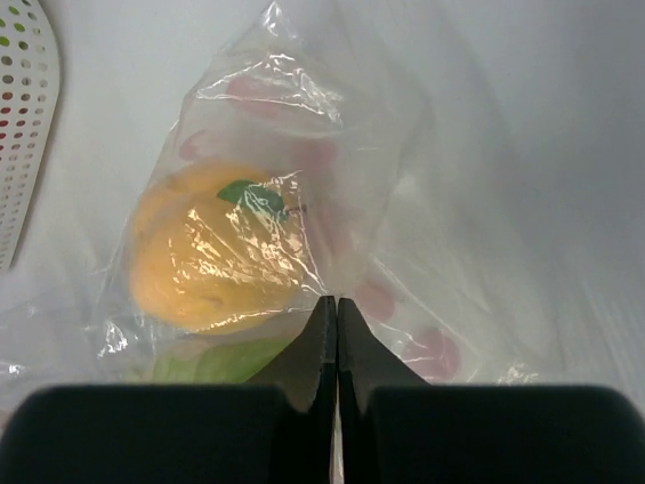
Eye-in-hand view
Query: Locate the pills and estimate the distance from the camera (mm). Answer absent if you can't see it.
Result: absent
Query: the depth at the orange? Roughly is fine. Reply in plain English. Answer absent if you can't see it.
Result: I'd say 175 millimeters.
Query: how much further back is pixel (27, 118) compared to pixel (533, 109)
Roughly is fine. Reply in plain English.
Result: That's about 177 millimeters.
